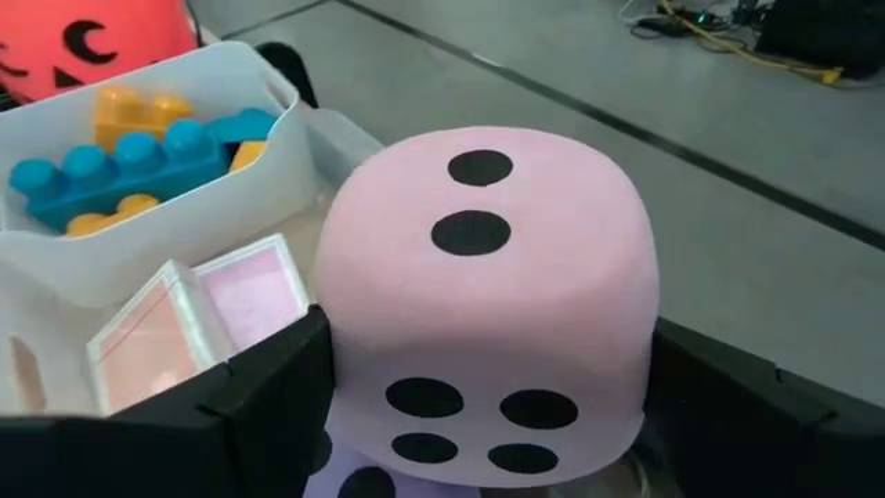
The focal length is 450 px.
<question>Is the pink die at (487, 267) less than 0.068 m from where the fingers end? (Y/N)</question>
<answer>Y</answer>
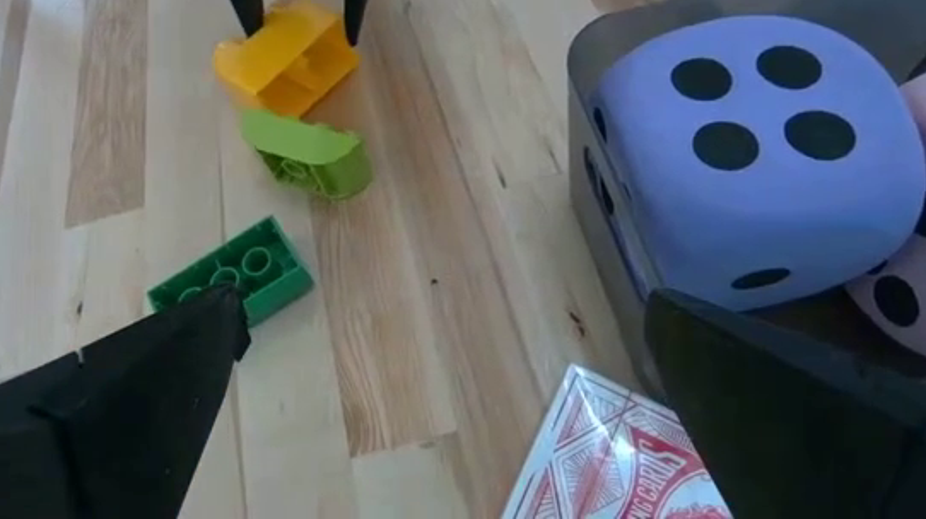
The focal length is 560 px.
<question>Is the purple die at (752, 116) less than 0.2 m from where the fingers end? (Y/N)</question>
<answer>Y</answer>
